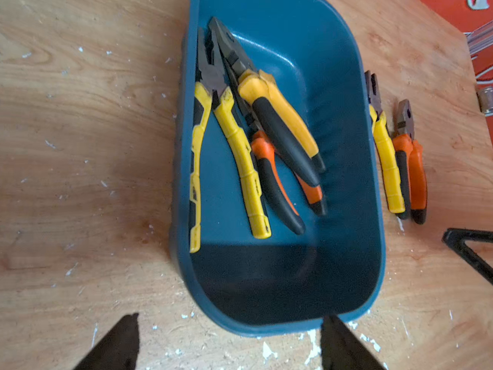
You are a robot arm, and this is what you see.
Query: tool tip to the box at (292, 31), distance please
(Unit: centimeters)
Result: 25.2
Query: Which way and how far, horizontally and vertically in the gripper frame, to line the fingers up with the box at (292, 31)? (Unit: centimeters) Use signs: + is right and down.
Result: 6.6, -9.9
